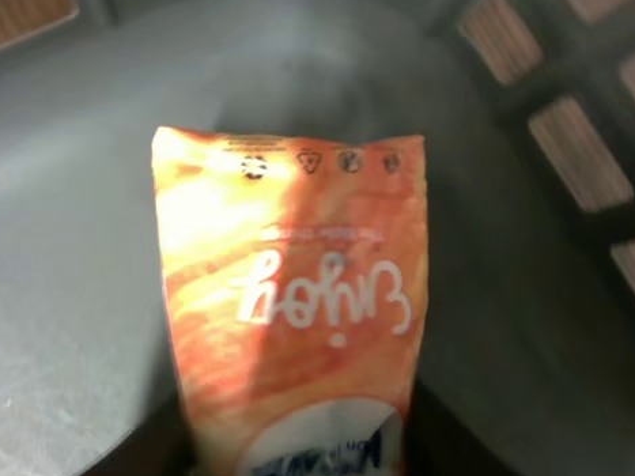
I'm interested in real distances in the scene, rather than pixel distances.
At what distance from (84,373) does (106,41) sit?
0.236 feet

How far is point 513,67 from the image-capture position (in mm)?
108

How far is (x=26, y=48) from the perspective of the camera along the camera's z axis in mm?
84

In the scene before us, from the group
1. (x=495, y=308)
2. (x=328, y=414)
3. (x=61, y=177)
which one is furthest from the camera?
(x=495, y=308)

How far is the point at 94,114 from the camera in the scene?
0.315 feet

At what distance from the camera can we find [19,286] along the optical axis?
90 mm

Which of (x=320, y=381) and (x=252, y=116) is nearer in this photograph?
(x=320, y=381)

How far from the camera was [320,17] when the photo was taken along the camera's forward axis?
0.112m

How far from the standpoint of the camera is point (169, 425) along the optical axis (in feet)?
0.223

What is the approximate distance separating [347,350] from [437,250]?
0.055 m

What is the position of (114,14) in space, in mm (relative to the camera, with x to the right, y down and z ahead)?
(-43, -47, 90)

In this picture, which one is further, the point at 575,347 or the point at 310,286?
the point at 575,347

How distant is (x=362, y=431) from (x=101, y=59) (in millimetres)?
92

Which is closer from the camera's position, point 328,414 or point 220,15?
point 328,414

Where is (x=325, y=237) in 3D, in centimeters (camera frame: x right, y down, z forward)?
(0.1, 0.0, 6.8)

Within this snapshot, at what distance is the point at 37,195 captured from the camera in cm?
9.2

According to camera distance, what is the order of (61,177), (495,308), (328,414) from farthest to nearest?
(495,308) → (61,177) → (328,414)

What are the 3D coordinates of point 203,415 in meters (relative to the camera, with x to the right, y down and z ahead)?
(-0.017, 0.027, 0.066)

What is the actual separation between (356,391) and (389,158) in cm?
3.8

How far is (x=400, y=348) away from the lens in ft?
0.230

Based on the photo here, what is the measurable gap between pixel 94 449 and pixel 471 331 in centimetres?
9.1

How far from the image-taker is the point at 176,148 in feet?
0.235
